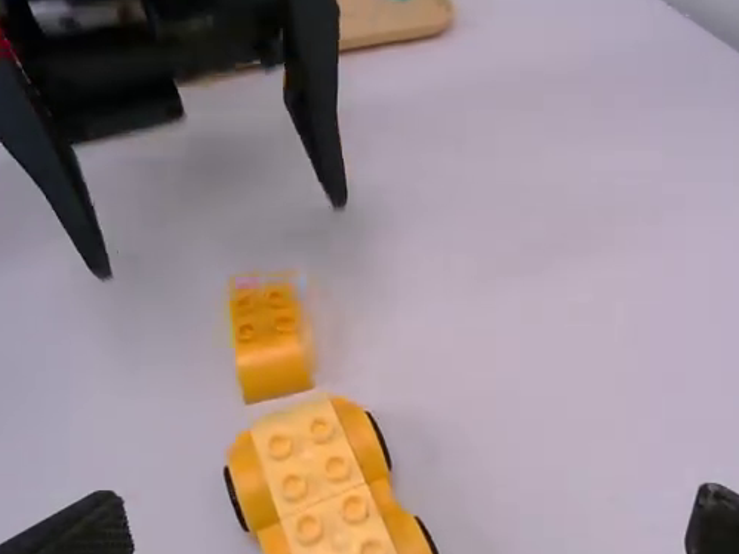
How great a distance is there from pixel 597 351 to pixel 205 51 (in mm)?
220

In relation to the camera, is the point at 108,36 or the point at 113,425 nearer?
the point at 108,36

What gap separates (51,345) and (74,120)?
0.369 feet

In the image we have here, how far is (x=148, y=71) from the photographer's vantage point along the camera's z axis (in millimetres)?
242

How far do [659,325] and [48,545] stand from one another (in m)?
0.28

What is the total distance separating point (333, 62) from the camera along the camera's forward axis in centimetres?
23.2

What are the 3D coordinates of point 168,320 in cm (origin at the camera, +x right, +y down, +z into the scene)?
(-10.1, 2.2, 29.8)

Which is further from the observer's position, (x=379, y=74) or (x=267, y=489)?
(x=379, y=74)

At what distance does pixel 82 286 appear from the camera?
31.6cm

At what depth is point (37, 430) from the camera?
25.9cm

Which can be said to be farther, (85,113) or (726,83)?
(726,83)

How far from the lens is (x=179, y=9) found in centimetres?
21.7

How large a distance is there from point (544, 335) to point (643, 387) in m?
0.05

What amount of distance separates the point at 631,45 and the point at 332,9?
1.148 ft

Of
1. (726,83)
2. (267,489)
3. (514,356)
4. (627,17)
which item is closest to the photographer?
(267,489)

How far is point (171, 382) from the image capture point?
0.896 feet

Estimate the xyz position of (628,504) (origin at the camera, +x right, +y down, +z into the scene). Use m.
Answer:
(0.106, 0.093, 0.226)

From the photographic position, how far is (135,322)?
11.74 inches

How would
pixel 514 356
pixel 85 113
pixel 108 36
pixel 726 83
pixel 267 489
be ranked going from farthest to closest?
pixel 726 83
pixel 514 356
pixel 85 113
pixel 108 36
pixel 267 489

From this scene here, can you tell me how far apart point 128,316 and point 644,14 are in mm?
496

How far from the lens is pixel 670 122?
40.3 centimetres

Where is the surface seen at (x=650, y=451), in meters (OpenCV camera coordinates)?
(0.122, 0.075, 0.241)

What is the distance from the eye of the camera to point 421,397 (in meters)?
0.26
